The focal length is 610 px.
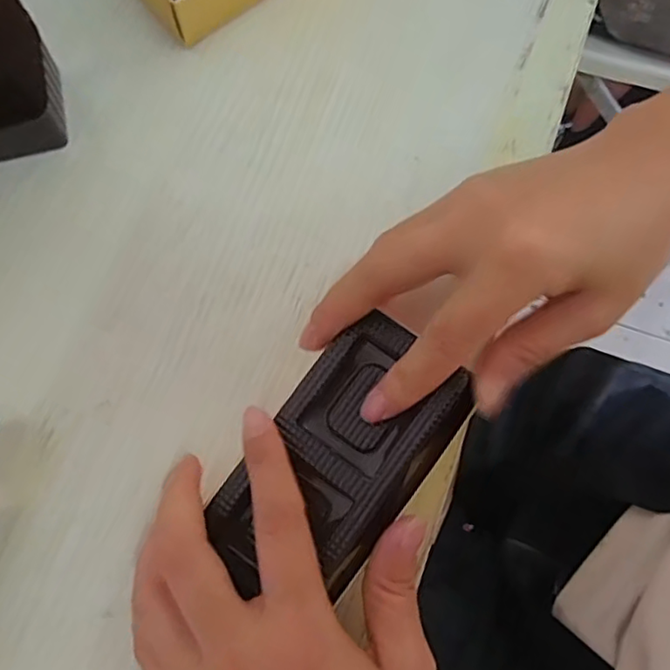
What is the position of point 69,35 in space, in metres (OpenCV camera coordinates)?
(-0.138, -0.156, 0.318)

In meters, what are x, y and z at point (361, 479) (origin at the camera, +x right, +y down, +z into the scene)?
(0.009, 0.050, 0.211)

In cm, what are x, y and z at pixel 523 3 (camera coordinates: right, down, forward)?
(9.6, -16.9, 31.1)

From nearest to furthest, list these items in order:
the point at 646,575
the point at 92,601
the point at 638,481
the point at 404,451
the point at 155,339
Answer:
the point at 404,451, the point at 92,601, the point at 155,339, the point at 646,575, the point at 638,481

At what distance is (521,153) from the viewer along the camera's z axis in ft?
0.945

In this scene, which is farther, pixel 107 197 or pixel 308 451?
pixel 107 197

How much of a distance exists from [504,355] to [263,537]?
0.335 ft

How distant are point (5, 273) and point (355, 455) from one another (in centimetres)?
18.2

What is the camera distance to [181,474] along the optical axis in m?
0.218

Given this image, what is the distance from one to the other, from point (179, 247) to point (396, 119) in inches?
4.69

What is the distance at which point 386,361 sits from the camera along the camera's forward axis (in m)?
0.227

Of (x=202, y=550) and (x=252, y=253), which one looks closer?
(x=202, y=550)

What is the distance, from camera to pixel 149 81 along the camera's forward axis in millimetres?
302

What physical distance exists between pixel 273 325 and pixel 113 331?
0.072 metres

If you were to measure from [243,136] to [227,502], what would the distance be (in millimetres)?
171

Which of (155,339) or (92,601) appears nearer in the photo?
(92,601)

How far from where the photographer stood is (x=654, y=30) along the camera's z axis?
2.058 ft

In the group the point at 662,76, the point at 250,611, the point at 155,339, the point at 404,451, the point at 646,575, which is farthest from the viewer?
the point at 662,76

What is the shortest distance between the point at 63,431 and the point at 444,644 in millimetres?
237

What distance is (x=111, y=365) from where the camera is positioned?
267 mm

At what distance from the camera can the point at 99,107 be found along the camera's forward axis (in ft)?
0.990

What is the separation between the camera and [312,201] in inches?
11.25

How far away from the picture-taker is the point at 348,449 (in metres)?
0.220
